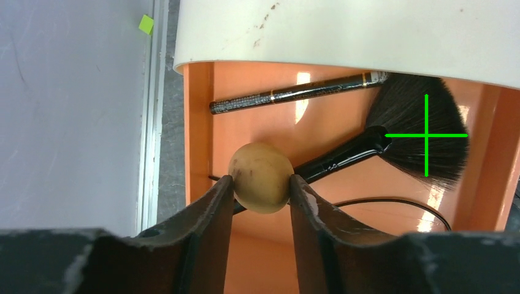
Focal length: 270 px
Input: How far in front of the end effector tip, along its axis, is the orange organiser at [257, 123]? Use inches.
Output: about 2.1 inches
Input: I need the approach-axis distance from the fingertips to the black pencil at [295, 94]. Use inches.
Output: about 2.1 inches
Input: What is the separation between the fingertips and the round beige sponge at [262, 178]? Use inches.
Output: about 0.2 inches
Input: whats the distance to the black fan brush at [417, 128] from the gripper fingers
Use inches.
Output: about 3.7 inches
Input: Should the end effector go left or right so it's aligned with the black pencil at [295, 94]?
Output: right
